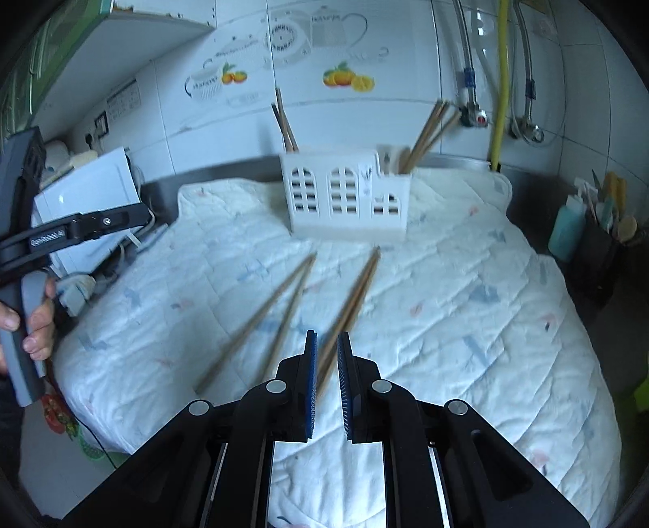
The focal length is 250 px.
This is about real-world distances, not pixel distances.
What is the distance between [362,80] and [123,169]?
61.6 centimetres

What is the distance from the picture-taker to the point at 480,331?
22.3cm

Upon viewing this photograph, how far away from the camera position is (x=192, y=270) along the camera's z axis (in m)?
0.364

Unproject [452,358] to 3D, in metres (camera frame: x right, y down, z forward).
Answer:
(0.122, 0.078, 0.205)

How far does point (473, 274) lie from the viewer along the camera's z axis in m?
0.295

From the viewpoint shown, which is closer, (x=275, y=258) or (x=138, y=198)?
(x=275, y=258)

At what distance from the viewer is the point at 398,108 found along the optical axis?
0.391m

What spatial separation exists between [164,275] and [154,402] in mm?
238

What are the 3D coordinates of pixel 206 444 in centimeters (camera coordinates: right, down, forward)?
(-3.3, 4.7, 5.3)

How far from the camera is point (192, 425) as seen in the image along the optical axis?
0.184 feet

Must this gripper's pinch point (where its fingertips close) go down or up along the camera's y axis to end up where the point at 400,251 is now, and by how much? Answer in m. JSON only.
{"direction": "up", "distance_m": 0.072}

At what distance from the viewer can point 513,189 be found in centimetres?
40.1

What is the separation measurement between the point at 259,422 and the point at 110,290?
475mm

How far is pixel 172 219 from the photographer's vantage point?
2.014 feet

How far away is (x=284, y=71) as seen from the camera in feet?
1.229

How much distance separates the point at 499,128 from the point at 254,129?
521mm

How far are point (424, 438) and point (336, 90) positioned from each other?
529 mm

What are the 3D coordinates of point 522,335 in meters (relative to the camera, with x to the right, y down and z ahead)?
(0.220, 0.065, 0.206)

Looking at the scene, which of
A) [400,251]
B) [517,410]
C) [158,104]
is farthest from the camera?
[158,104]

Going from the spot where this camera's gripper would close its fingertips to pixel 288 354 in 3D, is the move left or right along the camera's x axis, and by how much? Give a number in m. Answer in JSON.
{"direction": "left", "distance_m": 0.035}

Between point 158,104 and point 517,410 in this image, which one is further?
point 158,104

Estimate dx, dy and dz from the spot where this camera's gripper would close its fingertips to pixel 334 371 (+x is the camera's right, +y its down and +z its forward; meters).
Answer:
(0.009, 0.050, 0.085)

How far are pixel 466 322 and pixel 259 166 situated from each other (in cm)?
49.0

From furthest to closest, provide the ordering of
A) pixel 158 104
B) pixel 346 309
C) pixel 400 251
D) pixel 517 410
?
pixel 158 104
pixel 400 251
pixel 346 309
pixel 517 410

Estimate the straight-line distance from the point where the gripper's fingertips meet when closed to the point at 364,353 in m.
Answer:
0.108

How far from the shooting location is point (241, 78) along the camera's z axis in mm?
389
